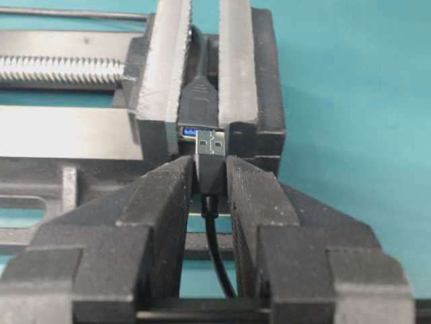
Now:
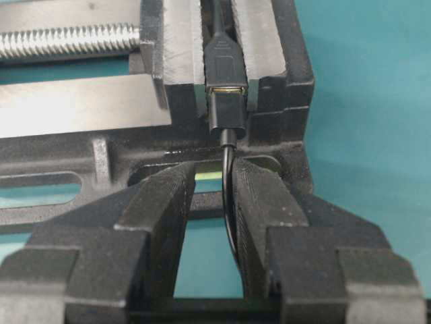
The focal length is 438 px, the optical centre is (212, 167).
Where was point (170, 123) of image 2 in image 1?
[141, 158]
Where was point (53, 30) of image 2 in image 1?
[42, 57]
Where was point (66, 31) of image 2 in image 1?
[54, 60]
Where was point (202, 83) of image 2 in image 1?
[173, 121]
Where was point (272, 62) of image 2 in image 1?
[245, 109]
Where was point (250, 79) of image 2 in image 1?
[221, 123]
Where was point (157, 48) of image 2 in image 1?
[138, 85]
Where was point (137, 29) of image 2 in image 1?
[122, 65]
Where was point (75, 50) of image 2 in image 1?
[60, 79]
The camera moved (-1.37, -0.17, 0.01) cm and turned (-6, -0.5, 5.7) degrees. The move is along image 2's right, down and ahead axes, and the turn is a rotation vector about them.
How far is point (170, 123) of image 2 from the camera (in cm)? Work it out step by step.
In image 1: (141, 158)
Lens distortion: small
With the camera's turn undone = (141, 158) rotated by (6, 0.5, -5.7) degrees = (142, 119)
Parallax in x = 142 - 170 = -28 px
Pixels from centre = 142 - 212 = -70 px
Depth = (focal length * move right - pixels from centre * move ahead) / parallax = (438 * (-1.37) - (-70) * 0.01) / (-28) = (-600.06 - (-0.7)) / (-28) = -599.36 / (-28) = 21.4 cm
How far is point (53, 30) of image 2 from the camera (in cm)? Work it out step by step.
In image 1: (42, 57)
Lens distortion: small
With the camera's turn undone = (42, 57) rotated by (6, 0.5, -5.7) degrees = (29, 25)
Parallax in x = 29 - 53 = -24 px
Pixels from centre = 29 - 212 = -183 px
Depth = (focal length * move right - pixels from centre * move ahead) / parallax = (438 * (-1.37) - (-183) * 0.01) / (-24) = (-600.06 - (-1.83)) / (-24) = -598.23 / (-24) = 24.9 cm
